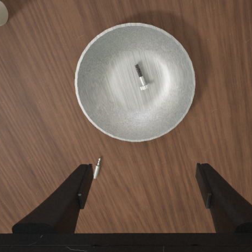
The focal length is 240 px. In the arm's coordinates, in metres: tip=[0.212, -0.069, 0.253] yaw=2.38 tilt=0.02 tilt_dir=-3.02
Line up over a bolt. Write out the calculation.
Bolt: pixel (141, 77)
Spot straight below the gripper: (142, 85)
Offset right in the image ≈ -0.001 m
Offset up in the image ≈ 0.011 m
Image right, in the arm's axes = (cos(yaw), sin(yaw)) = (cos(2.38), sin(2.38)) = (-0.724, 0.690)
Image up, in the arm's axes = (-sin(yaw), cos(yaw)) = (-0.690, -0.724)
Move = offset right × image right + offset up × image up = -0.001 × (-0.724, 0.690) + 0.011 × (-0.690, -0.724) = (-0.007, -0.009) m
Goal = tip + move = (0.212, -0.069) + (-0.007, -0.009) = (0.205, -0.078) m
Length of the move = √((-0.007)² + (-0.009)²) = 0.011 m
Lined up before the move (within 0.02 m)? 0.011 < 0.02, so yes
